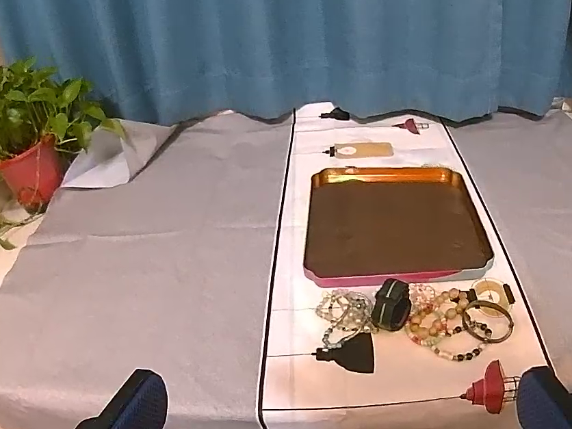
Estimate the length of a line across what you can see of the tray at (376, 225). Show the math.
Physical size ~ 26.4 cm
Edges: (306, 228), (479, 220)
Apparent size = sqrt((479 - 306)**2 + (228 - 220)**2) = 173 px
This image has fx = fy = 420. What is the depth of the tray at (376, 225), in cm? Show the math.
Depth = focal length * physical size / apparent size = 420 * 26.4 / 173 = 64.1 cm
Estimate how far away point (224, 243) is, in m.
0.61
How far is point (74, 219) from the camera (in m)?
0.69
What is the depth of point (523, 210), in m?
0.64
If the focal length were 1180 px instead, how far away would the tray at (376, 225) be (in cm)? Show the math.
Depth = focal length * physical size / apparent size = 1180 * 26.4 / 173 = 180.1 cm
